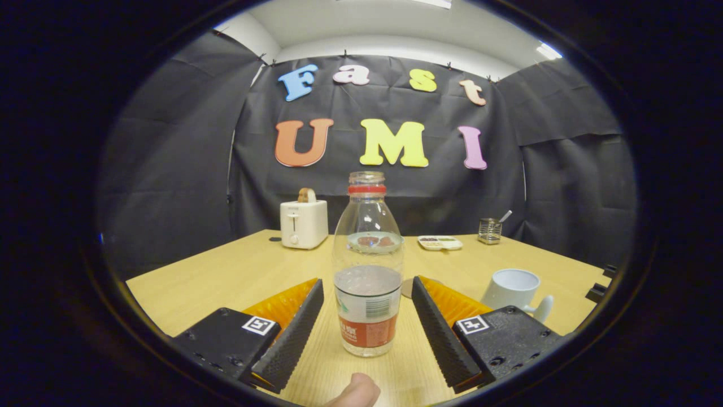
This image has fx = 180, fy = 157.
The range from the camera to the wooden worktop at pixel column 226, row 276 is 29 cm.
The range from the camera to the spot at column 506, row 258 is 42 cm.
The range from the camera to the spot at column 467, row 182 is 88 cm.
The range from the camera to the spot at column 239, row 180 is 85 cm.
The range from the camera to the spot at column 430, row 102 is 89 cm.
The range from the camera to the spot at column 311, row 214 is 57 cm.
